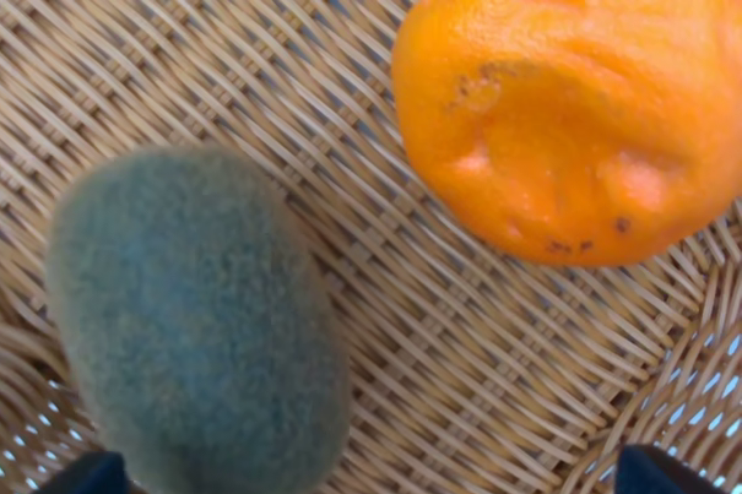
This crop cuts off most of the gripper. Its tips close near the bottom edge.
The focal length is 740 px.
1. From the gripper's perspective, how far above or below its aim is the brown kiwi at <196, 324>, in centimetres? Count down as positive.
-2.4
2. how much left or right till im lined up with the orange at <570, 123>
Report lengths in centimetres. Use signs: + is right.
3.5
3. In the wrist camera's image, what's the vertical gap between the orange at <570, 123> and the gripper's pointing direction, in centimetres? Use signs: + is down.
-5.2
